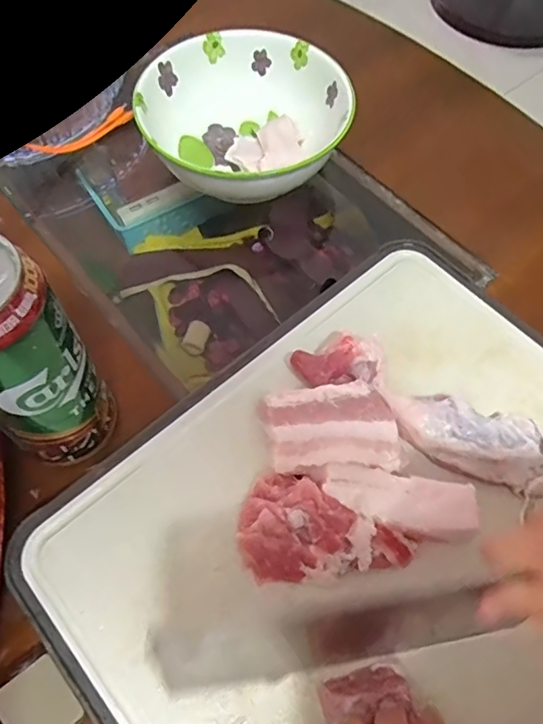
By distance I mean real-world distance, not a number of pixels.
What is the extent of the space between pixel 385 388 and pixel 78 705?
252 mm

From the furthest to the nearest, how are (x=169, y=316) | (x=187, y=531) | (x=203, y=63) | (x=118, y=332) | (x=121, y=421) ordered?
(x=169, y=316) → (x=203, y=63) → (x=118, y=332) → (x=121, y=421) → (x=187, y=531)

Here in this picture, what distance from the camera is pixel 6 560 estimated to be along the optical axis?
1.039ft

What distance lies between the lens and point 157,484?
0.344 metres

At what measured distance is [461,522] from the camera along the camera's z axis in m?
0.307

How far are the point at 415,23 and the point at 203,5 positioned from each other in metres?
1.157

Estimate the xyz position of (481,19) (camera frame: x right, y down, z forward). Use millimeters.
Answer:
(583, -951, 1512)

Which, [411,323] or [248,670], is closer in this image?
[248,670]

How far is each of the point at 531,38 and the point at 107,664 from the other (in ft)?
5.741

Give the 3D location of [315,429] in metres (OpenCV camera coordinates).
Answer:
(0.026, 0.040, 0.323)

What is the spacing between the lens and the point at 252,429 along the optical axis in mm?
358

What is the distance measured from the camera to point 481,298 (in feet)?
1.346

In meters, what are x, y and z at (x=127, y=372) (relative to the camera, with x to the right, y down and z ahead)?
(-0.105, 0.008, 0.399)

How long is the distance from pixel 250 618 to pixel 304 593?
1.31 inches

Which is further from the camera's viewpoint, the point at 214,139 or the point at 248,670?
the point at 214,139

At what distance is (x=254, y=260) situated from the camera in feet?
1.855

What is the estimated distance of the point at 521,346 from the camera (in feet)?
1.292

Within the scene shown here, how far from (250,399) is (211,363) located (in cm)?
17.2

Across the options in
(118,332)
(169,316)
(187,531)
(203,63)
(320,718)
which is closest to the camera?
(320,718)

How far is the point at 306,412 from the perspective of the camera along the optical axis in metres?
0.329

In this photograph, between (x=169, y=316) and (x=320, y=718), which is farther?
(x=169, y=316)

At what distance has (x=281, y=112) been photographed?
1.672 ft

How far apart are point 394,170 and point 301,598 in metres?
0.416
